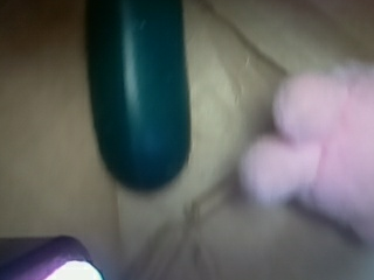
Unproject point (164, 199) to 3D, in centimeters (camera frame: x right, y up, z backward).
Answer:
(-0.7, -1.7, -11.2)

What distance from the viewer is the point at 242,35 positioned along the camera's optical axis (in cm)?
11.5

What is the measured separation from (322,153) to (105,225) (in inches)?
2.48

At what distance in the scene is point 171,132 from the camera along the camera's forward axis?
10.5 cm

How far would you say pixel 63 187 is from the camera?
11.4cm

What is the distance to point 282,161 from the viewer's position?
3.64 inches

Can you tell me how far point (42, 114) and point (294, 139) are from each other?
72mm

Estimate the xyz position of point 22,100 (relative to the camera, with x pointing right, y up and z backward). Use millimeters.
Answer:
(-48, 11, -117)

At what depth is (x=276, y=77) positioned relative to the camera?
0.113m

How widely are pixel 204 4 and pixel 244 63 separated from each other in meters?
0.023

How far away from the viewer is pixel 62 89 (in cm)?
11.6

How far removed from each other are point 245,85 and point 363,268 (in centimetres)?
6.3

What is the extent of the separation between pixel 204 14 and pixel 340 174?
0.062 m

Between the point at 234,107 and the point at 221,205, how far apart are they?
0.094 feet

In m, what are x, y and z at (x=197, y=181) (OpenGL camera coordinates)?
(0.003, -0.012, -0.112)

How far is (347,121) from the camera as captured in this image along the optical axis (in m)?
0.091

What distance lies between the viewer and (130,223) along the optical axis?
112 mm

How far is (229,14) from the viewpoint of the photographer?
0.115 metres
